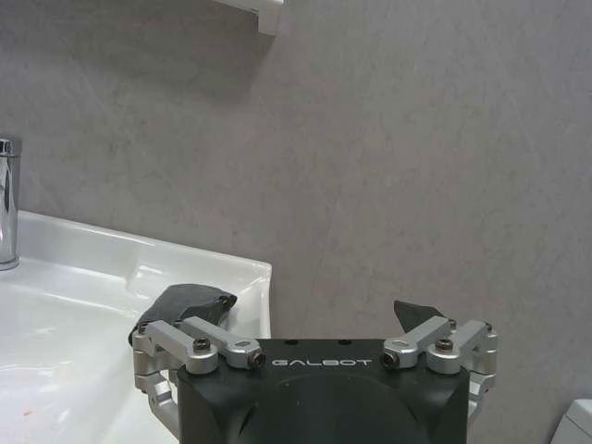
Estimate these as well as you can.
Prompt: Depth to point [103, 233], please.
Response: 57.5 centimeters

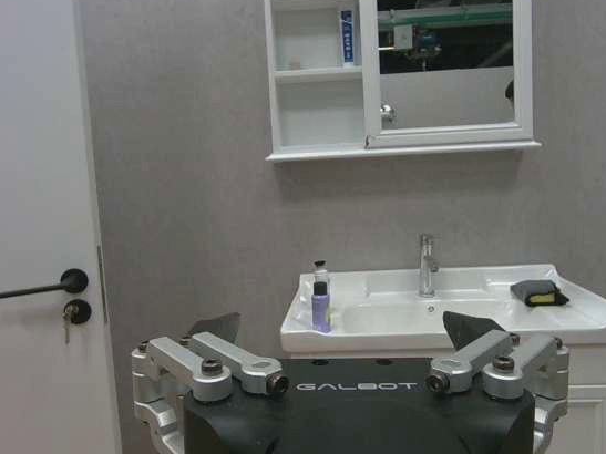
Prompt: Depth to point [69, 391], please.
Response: 90.9 centimeters

